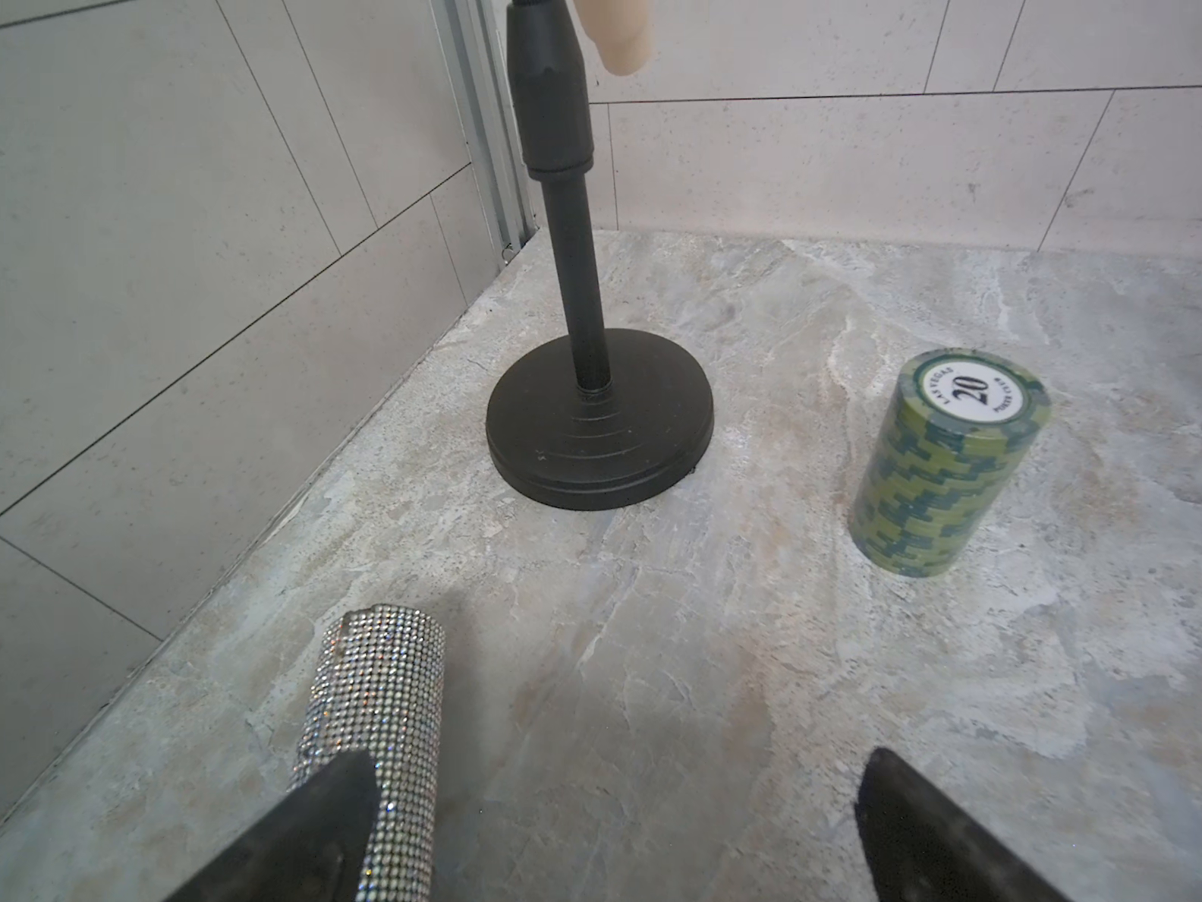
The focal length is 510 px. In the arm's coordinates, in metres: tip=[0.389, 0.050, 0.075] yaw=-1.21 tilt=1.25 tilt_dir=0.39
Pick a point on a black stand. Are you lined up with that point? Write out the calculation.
Black stand: at (599, 417)
Going straight down, the gripper lands at: (641, 847)
Offset right in the image ≈ -0.012 m
Offset up in the image ≈ 0.154 m
Image right, in the arm's axes = (cos(yaw), sin(yaw)) = (cos(-1.21), sin(-1.21)) = (0.353, -0.936)
Image up, in the arm's axes = (-sin(yaw), cos(yaw)) = (0.936, 0.353)
Move = offset right · image right + offset up · image up = -0.012 · (0.353, -0.936) + 0.154 · (0.936, 0.353) = (0.140, 0.066) m
Target = tip + move = (0.389, 0.050) + (0.140, 0.066) = (0.529, 0.116) m
Distance to move = √(0.140² + 0.066²) = 0.155 m
Lined up (within 0.02 m)? 0.155 ≥ 0.02, so no
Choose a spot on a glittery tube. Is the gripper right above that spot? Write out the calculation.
Glittery tube: at (382, 709)
Going straight down, the gripper lands at: (641, 847)
Offset right in the image ≈ -0.070 m
Offset up in the image ≈ 0.027 m
Image right, in the arm's axes = (cos(yaw), sin(yaw)) = (cos(-1.21), sin(-1.21)) = (0.353, -0.936)
Image up, in the arm's axes = (-sin(yaw), cos(yaw)) = (0.936, 0.353)
Move = offset right · image right + offset up · image up = -0.070 · (0.353, -0.936) + 0.027 · (0.936, 0.353) = (0.001, 0.075) m
Target = tip + move = (0.389, 0.050) + (0.001, 0.075) = (0.390, 0.125) m
Distance to move = √(0.001² + 0.075²) = 0.075 m
Lined up (within 0.02 m)? 0.075 ≥ 0.02, so no
